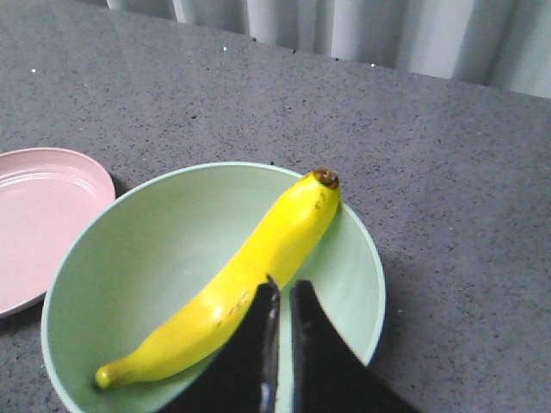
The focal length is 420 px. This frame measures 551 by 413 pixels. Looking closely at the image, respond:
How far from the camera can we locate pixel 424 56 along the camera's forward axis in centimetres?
55.3

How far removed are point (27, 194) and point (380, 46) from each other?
0.46m

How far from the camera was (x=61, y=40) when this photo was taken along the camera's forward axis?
26.30 inches

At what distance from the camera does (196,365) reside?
11.07 inches

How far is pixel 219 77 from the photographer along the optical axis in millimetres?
577

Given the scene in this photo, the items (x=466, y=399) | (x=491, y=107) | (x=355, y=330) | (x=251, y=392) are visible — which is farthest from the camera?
(x=491, y=107)

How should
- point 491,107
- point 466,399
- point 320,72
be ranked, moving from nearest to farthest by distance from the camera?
point 466,399 → point 491,107 → point 320,72

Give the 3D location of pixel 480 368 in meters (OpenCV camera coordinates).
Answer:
(0.142, 0.120, 0.299)

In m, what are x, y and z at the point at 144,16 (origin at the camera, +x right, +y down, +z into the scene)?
(-0.226, -0.304, 0.714)

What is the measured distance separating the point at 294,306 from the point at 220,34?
634 millimetres

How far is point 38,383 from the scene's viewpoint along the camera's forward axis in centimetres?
30.2

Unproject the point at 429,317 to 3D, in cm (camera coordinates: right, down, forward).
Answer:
(11.6, 9.2, 32.7)

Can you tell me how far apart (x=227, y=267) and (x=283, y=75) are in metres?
0.36

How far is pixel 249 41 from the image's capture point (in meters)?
0.64

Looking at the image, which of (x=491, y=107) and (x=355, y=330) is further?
(x=491, y=107)

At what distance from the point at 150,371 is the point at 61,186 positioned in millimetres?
252

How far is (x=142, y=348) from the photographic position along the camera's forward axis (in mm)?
268

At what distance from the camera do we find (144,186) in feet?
0.98

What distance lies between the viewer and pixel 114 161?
0.47 m

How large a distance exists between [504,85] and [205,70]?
394 millimetres

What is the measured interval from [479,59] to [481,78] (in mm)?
29

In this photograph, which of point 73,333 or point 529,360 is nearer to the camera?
point 73,333

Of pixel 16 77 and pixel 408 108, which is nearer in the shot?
pixel 408 108
